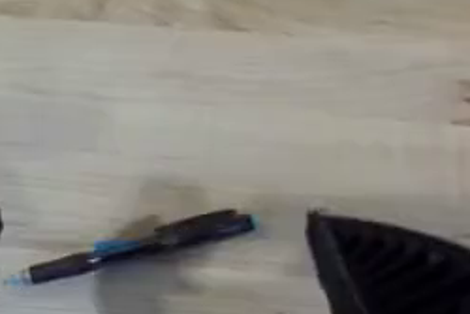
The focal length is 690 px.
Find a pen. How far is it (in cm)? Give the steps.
Location: (211, 226)
Edge pixels: (7, 278), (253, 216)
Apparent span = √((253 − 7)² + (278 − 216)²) = 254 px
Real span ≈ 14.5 cm
Distance from the camera = focal length × real span / apparent span = 690 × 14.5 / 254 = 39.4 cm
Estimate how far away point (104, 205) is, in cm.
39.5
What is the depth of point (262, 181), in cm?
38.9
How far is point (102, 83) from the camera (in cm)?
40.3
